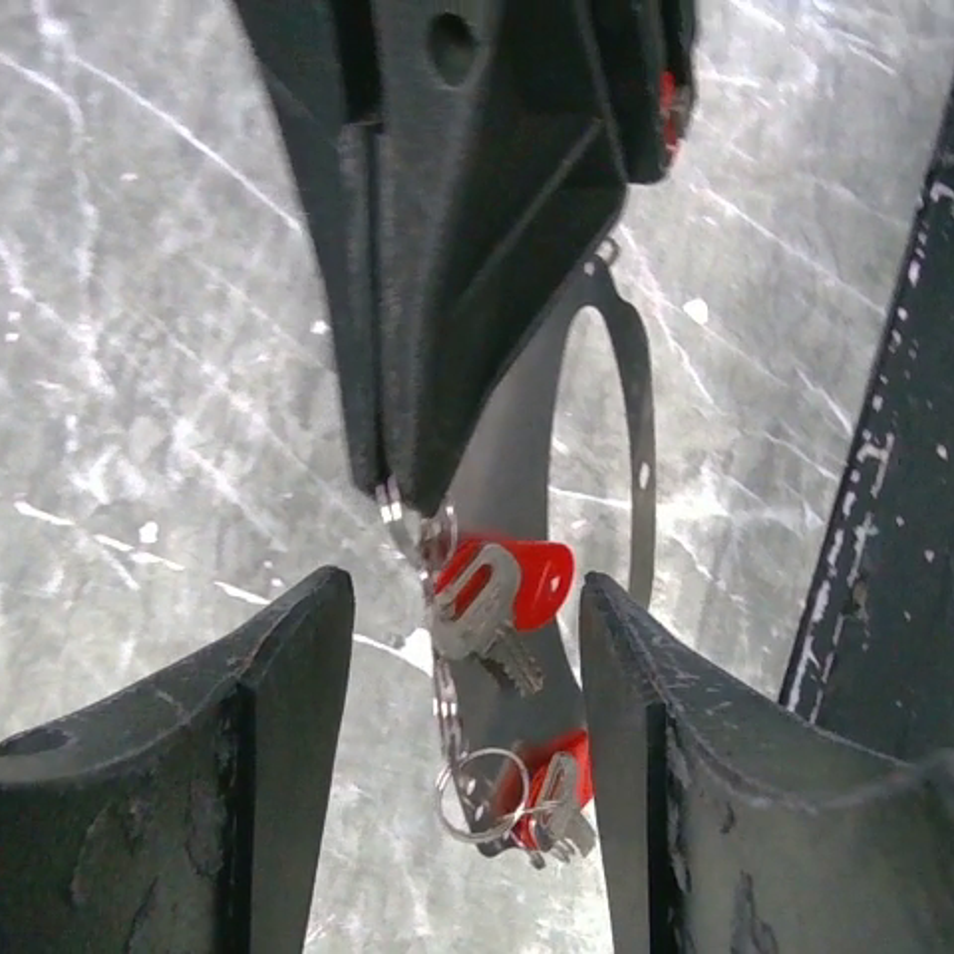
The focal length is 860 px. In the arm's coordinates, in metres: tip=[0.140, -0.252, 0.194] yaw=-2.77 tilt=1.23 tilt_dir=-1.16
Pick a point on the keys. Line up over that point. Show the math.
Keys: pixel (503, 583)
Spot straight below the gripper: (485, 617)
Offset right in the image ≈ 0.003 m
Offset up in the image ≈ 0.007 m
Image right, in the arm's axes = (cos(yaw), sin(yaw)) = (cos(-2.77), sin(-2.77)) = (-0.932, -0.363)
Image up, in the arm's axes = (-sin(yaw), cos(yaw)) = (0.363, -0.932)
Move = offset right × image right + offset up × image up = 0.003 × (-0.932, -0.363) + 0.007 × (0.363, -0.932) = (0.000, -0.008) m
Target = tip + move = (0.140, -0.252) + (0.000, -0.008) = (0.140, -0.260) m
Distance to move = √(0.000² + (-0.008)²) = 0.008 m
Lined up already (within 0.02 m)? 0.008 < 0.02, so yes
